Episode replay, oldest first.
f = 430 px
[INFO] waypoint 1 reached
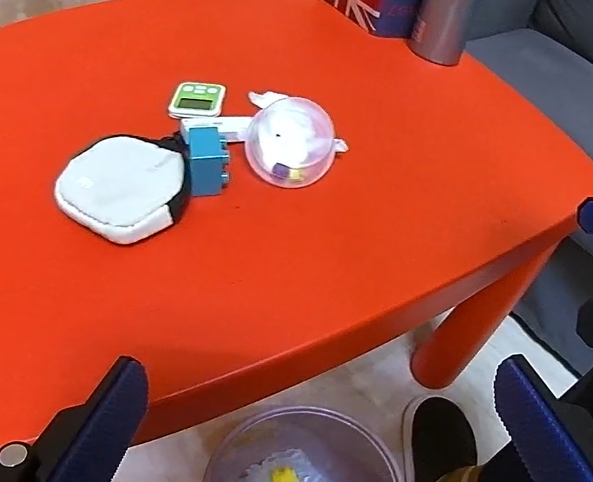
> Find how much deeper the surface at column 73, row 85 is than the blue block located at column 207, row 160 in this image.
3.5 in, approximately.
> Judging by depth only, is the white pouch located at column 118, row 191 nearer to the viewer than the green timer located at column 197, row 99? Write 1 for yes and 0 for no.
1
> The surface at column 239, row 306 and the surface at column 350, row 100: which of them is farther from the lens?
The more distant is the surface at column 350, row 100.
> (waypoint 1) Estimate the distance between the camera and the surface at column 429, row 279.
It's 9.7 in away.
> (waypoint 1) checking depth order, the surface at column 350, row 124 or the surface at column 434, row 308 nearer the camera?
It's the surface at column 434, row 308.
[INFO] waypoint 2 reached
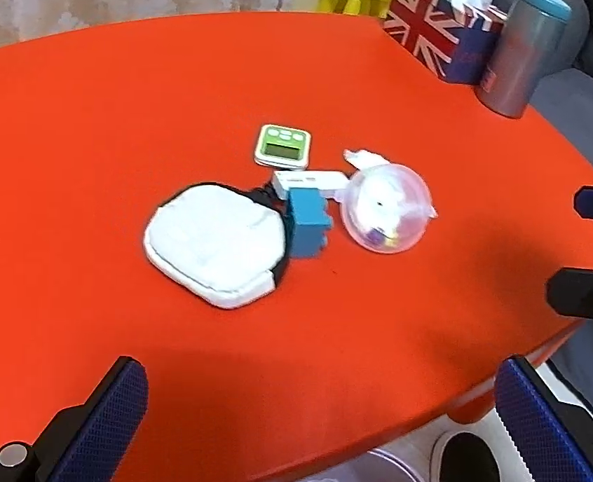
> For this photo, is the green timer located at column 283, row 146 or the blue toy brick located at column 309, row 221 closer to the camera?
The blue toy brick, it seems.
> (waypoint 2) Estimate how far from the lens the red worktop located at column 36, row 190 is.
Maybe 10.7 in.
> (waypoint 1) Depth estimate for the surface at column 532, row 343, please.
I'd estimate 30.9 in.
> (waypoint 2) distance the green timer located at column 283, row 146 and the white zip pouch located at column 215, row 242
Best guess: 4.7 in.
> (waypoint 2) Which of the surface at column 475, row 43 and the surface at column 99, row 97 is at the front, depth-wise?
The surface at column 99, row 97 is the nearer one.
